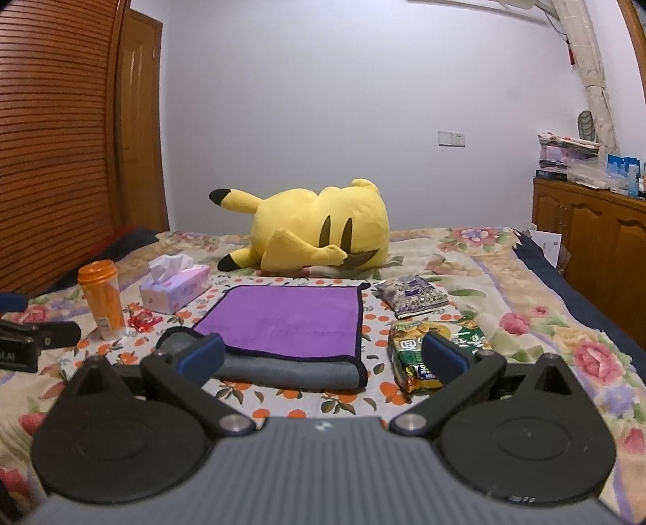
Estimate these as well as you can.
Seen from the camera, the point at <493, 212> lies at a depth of 165 centimetres.
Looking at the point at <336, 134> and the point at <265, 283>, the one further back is the point at <336, 134>.
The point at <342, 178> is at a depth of 174 centimetres.
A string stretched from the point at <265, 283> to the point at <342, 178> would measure 122 centimetres.
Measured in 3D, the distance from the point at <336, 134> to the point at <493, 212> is 109 centimetres.
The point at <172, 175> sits 190 centimetres from the camera.
